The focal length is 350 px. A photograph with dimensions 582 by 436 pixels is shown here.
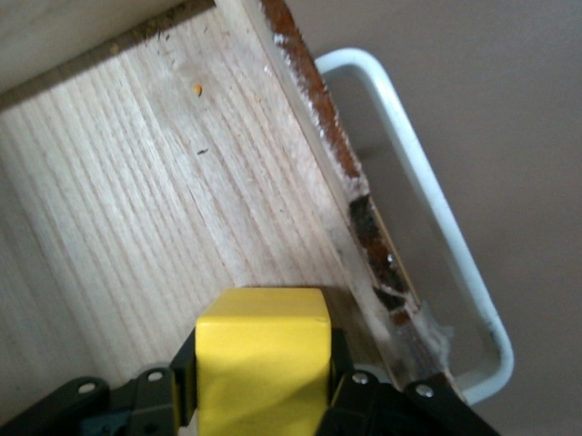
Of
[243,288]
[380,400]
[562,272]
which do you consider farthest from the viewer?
[562,272]

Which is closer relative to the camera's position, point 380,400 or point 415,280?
point 380,400

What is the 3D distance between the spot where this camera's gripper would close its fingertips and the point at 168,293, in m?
0.07

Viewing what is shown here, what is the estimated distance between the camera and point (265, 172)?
0.616 ft

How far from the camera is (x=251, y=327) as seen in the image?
0.430 ft

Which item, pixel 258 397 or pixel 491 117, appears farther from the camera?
pixel 491 117

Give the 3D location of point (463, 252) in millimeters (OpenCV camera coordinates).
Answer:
(73, 14, 149)

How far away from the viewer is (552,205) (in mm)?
279

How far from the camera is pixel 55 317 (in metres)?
0.19

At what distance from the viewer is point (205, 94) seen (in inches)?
7.37

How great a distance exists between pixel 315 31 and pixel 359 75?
0.543 feet

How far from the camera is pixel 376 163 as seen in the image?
0.29 metres

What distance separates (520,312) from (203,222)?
264mm

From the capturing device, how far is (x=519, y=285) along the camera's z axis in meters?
0.28

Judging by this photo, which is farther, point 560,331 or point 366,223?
point 560,331

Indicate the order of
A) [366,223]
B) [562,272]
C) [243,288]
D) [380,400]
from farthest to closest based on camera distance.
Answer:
[562,272]
[243,288]
[366,223]
[380,400]

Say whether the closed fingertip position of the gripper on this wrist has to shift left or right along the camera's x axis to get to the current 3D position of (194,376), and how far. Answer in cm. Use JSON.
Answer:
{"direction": "left", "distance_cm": 2.7}

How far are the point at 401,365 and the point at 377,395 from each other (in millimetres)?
27

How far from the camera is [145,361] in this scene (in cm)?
19.1

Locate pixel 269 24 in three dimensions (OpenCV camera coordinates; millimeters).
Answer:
(-8, -64, 115)

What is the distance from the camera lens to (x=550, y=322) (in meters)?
0.28

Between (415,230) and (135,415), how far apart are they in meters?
0.25

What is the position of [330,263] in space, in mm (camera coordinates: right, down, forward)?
(20, 24, 187)

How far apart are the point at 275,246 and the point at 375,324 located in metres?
0.07

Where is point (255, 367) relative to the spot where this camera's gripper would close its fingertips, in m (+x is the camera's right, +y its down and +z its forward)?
(-0.004, -0.004, -0.031)

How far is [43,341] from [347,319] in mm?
167

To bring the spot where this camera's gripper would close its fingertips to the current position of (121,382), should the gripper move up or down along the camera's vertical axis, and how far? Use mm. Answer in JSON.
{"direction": "down", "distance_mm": 30}
